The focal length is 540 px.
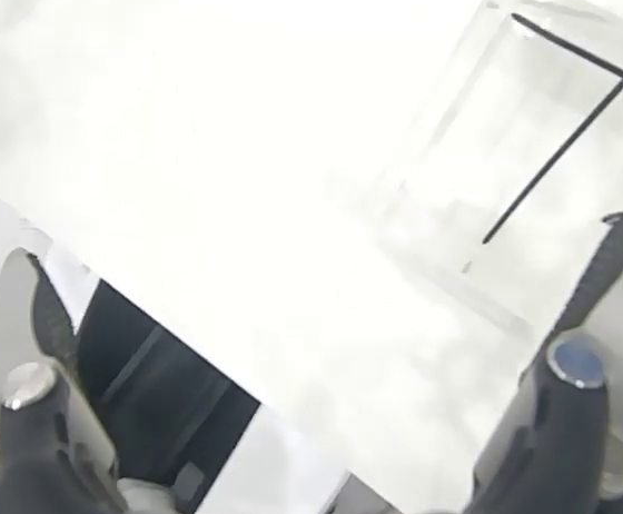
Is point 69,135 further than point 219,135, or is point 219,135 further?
point 69,135

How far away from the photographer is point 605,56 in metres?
0.172

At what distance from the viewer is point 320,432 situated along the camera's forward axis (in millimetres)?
259

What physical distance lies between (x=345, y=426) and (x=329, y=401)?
0.047 feet

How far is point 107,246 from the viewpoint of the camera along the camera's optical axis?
0.954 ft

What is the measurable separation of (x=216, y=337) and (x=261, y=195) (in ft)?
0.272

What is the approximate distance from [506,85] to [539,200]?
0.151 feet

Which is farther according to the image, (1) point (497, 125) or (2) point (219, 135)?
(2) point (219, 135)

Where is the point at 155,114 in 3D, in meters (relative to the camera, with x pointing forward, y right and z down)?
(0.257, -0.079, -0.076)

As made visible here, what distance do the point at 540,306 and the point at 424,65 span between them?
107 millimetres

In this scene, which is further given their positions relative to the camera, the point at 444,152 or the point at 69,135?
the point at 69,135

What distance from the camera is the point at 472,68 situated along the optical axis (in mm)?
191

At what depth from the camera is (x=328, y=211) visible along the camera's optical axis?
230 millimetres

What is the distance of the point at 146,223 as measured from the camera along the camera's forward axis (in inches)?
10.82

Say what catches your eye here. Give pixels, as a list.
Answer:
- clear tray (471,110)

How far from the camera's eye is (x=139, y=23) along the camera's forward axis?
25.0cm

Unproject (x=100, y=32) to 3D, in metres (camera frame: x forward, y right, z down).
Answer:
(0.261, -0.111, -0.121)

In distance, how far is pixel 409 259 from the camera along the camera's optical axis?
0.718 ft
